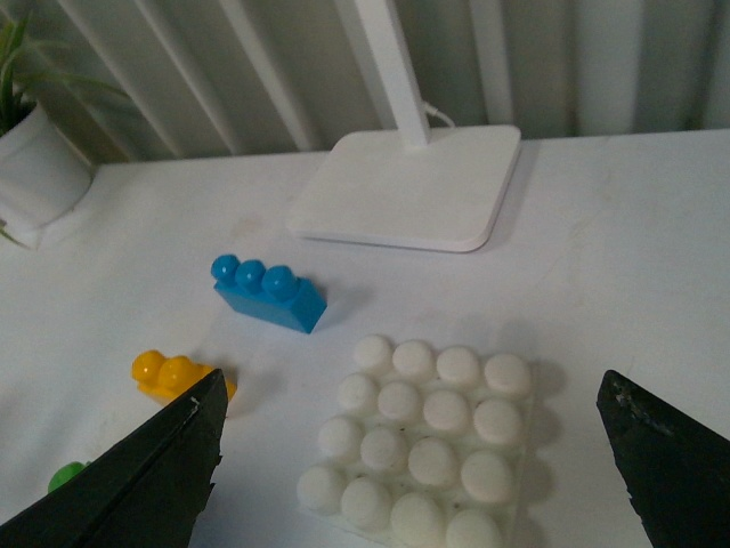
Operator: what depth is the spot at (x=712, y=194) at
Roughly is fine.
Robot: About 342 millimeters.
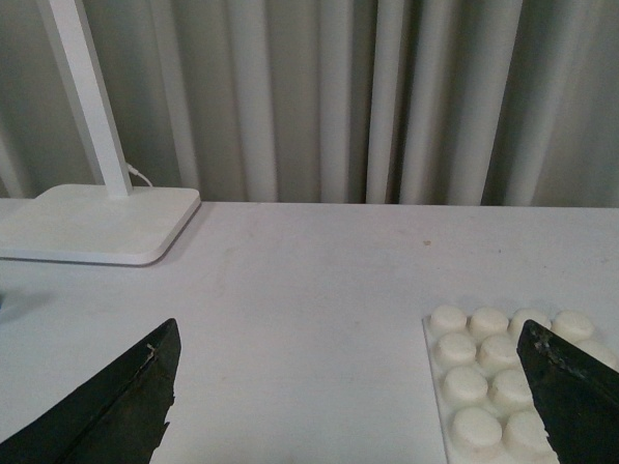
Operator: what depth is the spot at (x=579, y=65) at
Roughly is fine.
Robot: About 476 millimeters.
